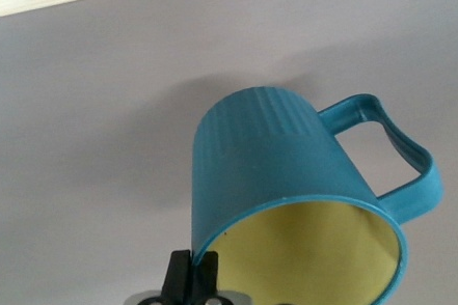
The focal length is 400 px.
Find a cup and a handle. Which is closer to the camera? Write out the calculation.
Cup: at (302, 236), depth: about 20.5 cm
Handle: at (415, 197), depth: about 16.1 cm
Compare the depths: 16.1 < 20.5
Closer to the camera: handle
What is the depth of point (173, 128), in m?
0.298
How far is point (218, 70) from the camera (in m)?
0.281
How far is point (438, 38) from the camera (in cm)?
27.6
